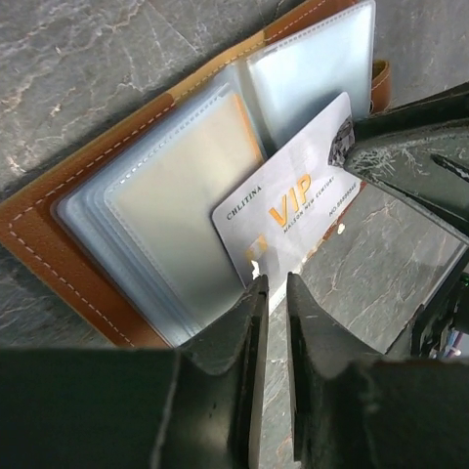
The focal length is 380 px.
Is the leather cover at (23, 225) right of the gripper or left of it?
Hmm, left.
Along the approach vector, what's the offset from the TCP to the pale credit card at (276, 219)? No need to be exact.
2 centimetres ahead.
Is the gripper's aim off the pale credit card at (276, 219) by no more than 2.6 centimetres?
yes
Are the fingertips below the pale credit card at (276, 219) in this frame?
Yes.
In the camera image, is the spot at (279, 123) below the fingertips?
No.
